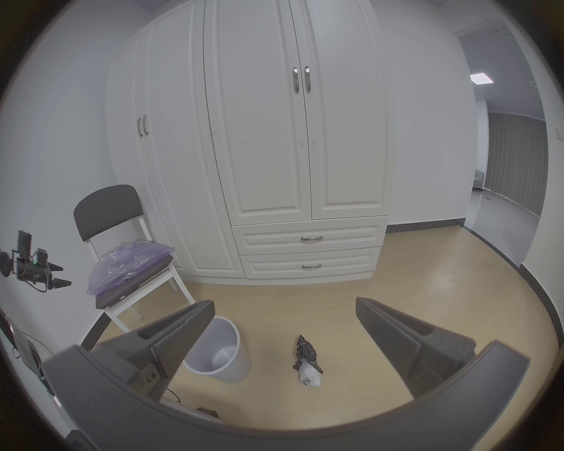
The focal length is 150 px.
Distance of the surface at x=266, y=186 from the lens? I need it in millimeters. Use a full sentence.
Answer:
Along the camera's viewing axis, the surface at x=266, y=186 is 649 mm out.
Quick one: how much further out is the surface at x=340, y=281 than the surface at x=164, y=252? I need it in millimeters. Use a full sentence.
Answer:
The depth of the surface at x=340, y=281 exceeds that of the surface at x=164, y=252 by 349 mm.
Between the surface at x=414, y=204 and the surface at x=194, y=113, which is nearer the lens? Use a full sentence.
Answer:
Of the two, the surface at x=194, y=113 and the surface at x=414, y=204, the one nearest the camera is the surface at x=194, y=113.
Report the point-to-point distance between the surface at x=340, y=281 and the surface at x=224, y=100. I need it in millimeters. Use a full sentence.
Answer:
The distance of the surface at x=340, y=281 from the surface at x=224, y=100 is about 1129 mm.
How far is the surface at x=388, y=156 from the surface at x=266, y=186? I need it in millimeters. Use a full sentence.
Answer:
In the real scene, the surface at x=388, y=156 and the surface at x=266, y=186 are separated by 558 mm, point to point.
please estimate depth for the surface at x=388, y=156
I need it in millimeters. Use a full sentence.
Answer:
From the lens, the surface at x=388, y=156 is about 548 mm away.
distance camera the surface at x=224, y=100
I need it in millimeters. Use a full sentence.
Answer:
Judging by eye, the surface at x=224, y=100 is 490 mm from the camera.
